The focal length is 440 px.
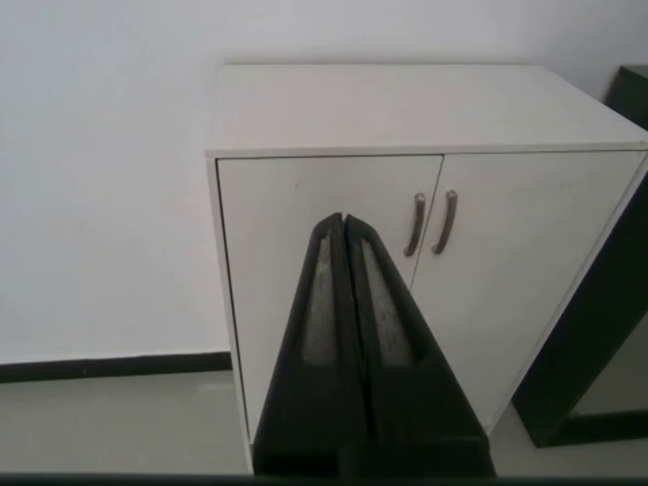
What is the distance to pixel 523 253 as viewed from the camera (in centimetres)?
51.2

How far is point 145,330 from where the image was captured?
2.802 ft

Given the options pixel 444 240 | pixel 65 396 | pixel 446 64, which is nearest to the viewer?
pixel 444 240

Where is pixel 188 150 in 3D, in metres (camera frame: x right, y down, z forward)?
(-0.194, -0.132, 0.628)

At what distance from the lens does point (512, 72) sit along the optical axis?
590 mm

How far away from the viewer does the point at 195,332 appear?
0.880 meters

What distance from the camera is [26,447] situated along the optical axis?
31.87 inches

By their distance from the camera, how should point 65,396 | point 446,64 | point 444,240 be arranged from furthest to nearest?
point 65,396
point 446,64
point 444,240

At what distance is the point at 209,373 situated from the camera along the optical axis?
3.054 ft

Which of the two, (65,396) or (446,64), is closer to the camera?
(446,64)

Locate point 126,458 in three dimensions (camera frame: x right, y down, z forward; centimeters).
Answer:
(-37.0, 40.3, 80.9)

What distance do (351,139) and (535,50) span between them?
376mm

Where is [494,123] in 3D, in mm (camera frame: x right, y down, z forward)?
(170, -119, 450)

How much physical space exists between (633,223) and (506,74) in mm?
272

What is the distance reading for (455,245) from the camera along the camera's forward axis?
1.600ft

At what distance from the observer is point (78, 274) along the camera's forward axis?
744 mm

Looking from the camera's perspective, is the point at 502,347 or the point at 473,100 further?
the point at 502,347

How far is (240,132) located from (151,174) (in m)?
0.307

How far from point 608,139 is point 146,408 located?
34.71 inches

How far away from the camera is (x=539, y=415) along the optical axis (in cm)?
84.7

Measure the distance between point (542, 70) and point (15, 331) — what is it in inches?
38.60

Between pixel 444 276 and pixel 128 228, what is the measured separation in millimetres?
489

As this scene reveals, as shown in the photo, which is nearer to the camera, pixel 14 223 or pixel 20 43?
pixel 20 43
